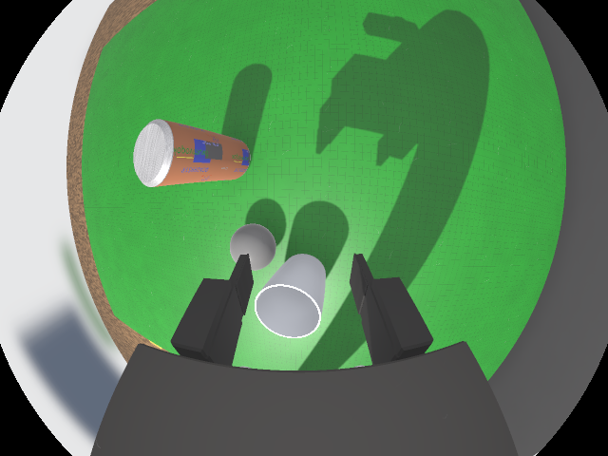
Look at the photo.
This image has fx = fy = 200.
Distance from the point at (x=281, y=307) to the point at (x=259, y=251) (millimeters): 73
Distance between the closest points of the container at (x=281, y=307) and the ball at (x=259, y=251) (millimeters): 12
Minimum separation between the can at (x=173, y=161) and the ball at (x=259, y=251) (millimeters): 58
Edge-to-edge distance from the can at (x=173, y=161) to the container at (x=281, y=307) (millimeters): 116
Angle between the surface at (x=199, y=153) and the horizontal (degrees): 90
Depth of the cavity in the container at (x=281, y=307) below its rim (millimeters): 82
